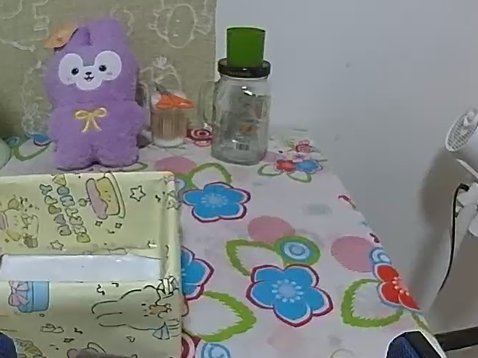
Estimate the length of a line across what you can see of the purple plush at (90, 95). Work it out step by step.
Actual size: about 12.4 cm
Edges: (50, 100), (136, 90)
Apparent size = sqrt((136 - 50)^2 + (100 - 90)^2) = 87 px
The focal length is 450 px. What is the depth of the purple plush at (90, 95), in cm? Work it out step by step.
Distance from the camera = focal length * actual size / apparent size = 450 * 12.4 / 87 = 64.1 cm
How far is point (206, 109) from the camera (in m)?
0.728
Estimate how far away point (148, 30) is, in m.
0.654
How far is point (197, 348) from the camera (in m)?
0.352
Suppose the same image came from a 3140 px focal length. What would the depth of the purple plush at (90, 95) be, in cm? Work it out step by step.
Distance from the camera = focal length * actual size / apparent size = 3140 * 12.4 / 87 = 447.5 cm
